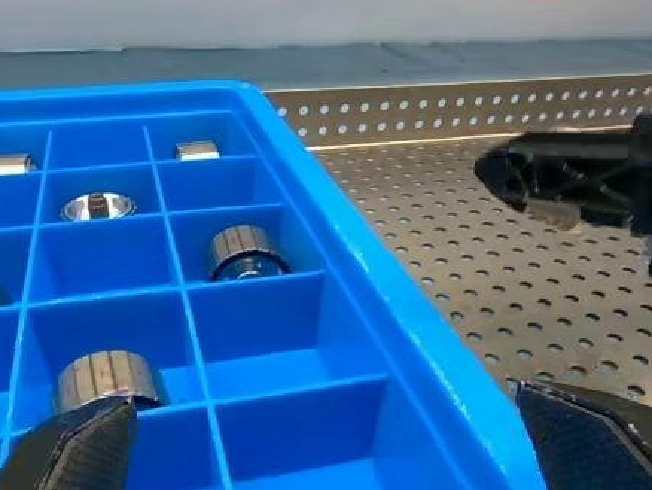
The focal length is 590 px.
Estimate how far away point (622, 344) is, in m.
0.26
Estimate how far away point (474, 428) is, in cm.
12.9
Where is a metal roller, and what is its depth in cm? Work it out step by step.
Position in the image: (116, 373)
Opposite edges: (59, 382), (159, 378)
Apparent size = sqrt((159 - 59)^2 + (382 - 378)^2) = 100 px
Actual size ≈ 2.9 cm
Distance = focal length * actual size / apparent size = 590 * 2.9 / 100 = 17.1 cm
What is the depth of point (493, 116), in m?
0.45
